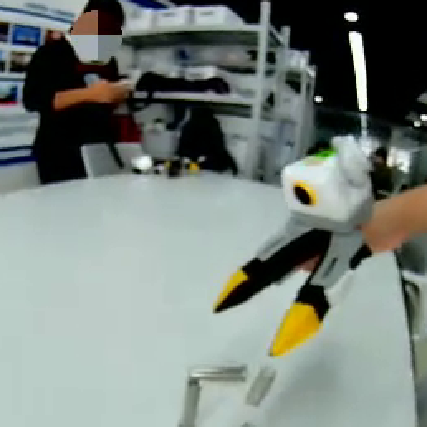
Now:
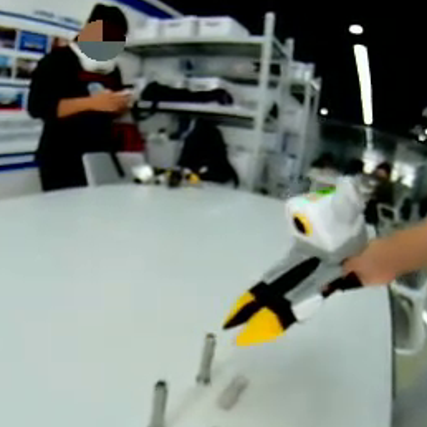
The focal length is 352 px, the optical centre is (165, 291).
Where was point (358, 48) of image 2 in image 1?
[353, 36]
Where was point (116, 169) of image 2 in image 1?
[115, 160]
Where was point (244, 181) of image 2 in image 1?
[242, 169]
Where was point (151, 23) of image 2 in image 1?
[145, 14]
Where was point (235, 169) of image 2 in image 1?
[233, 158]
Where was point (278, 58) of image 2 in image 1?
[274, 46]
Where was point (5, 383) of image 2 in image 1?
[20, 386]
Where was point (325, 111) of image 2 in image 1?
[319, 99]
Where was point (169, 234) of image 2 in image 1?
[175, 224]
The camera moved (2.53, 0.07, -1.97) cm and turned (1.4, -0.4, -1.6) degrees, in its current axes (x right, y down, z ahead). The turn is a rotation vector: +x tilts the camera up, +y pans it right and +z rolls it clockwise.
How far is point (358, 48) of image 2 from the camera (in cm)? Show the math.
Match in image 1: (353, 36)
Lens distortion: too large to triangulate
Depth ≈ 354.4 cm
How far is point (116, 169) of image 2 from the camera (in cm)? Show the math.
Match in image 1: (115, 160)
Lens distortion: too large to triangulate
Depth ≈ 158.5 cm
